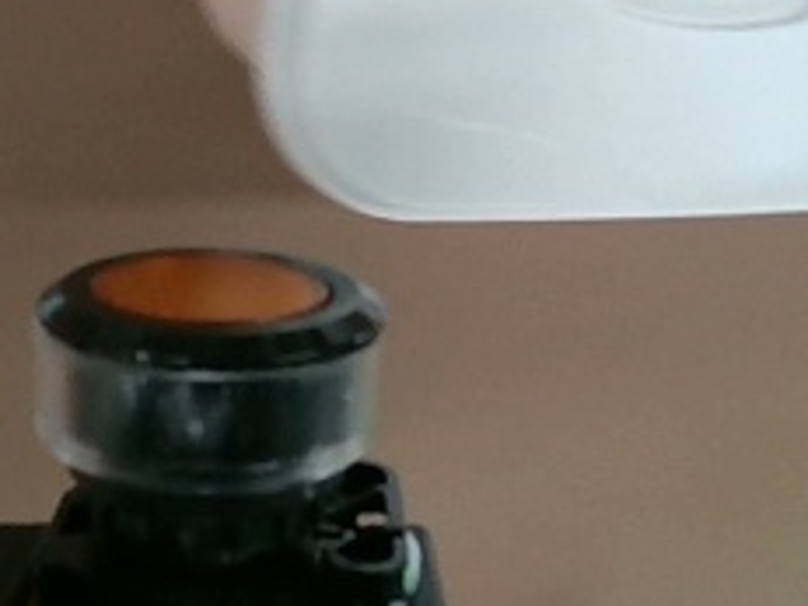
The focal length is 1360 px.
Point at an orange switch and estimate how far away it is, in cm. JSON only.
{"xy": [204, 369], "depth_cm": 12.7}
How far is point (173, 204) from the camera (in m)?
0.583
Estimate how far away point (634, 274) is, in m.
0.698
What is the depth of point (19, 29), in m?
0.535
